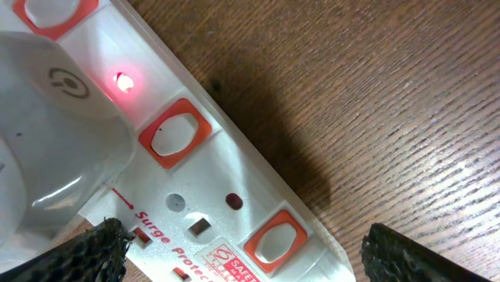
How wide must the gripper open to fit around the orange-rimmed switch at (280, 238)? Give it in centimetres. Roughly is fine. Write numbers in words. Two centimetres.
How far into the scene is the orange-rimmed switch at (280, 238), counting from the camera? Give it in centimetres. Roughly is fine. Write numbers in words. Nine centimetres.
